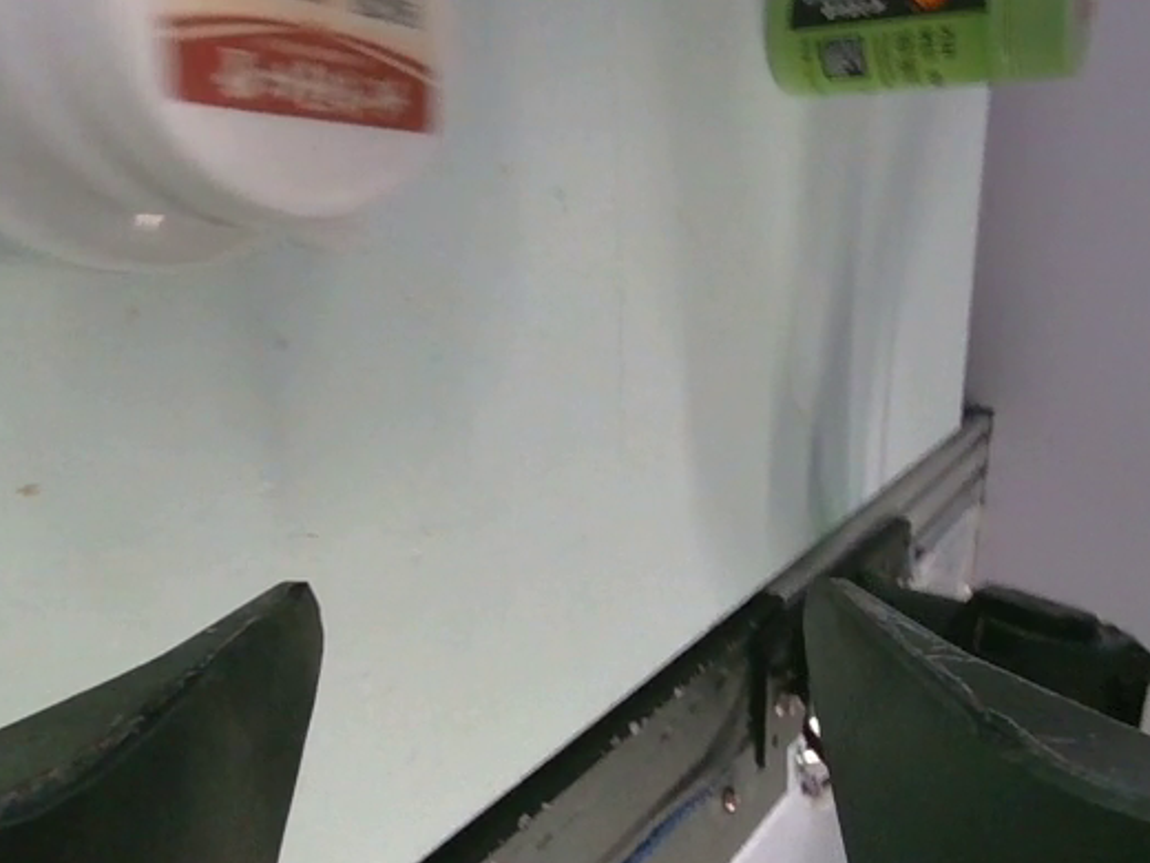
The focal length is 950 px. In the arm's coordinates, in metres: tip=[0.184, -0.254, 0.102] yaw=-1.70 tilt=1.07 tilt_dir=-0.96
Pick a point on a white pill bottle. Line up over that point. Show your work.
White pill bottle: pixel (105, 109)
Where the gripper would land: (206, 510)
Offset right in the image ≈ -0.069 m
Offset up in the image ≈ 0.065 m
Image right, in the arm's axes = (cos(yaw), sin(yaw)) = (cos(-1.70), sin(-1.70)) = (-0.129, -0.992)
Image up, in the arm's axes = (-sin(yaw), cos(yaw)) = (0.992, -0.129)
Move = offset right * image right + offset up * image up = -0.069 * (-0.129, -0.992) + 0.065 * (0.992, -0.129) = (0.073, 0.060) m
Target = tip + move = (0.184, -0.254) + (0.073, 0.060) = (0.257, -0.194) m
Length of the move = sqrt(0.073^2 + 0.060^2) = 0.094 m
Lined up already (within 0.02 m)? 0.094 >= 0.02, so no
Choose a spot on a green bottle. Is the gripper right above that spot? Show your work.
Green bottle: pixel (898, 16)
Where the gripper would land: (206, 510)
Offset right in the image ≈ 0.250 m
Offset up in the image ≈ 0.136 m
Image right, in the arm's axes = (cos(yaw), sin(yaw)) = (cos(-1.70), sin(-1.70)) = (-0.129, -0.992)
Image up, in the arm's axes = (-sin(yaw), cos(yaw)) = (0.992, -0.129)
Move = offset right * image right + offset up * image up = 0.250 * (-0.129, -0.992) + 0.136 * (0.992, -0.129) = (0.103, -0.266) m
Target = tip + move = (0.184, -0.254) + (0.103, -0.266) = (0.287, -0.520) m
Length of the move = sqrt(0.103^2 + (-0.266)^2) = 0.285 m
Lined up (within 0.02 m)? 0.285 >= 0.02, so no
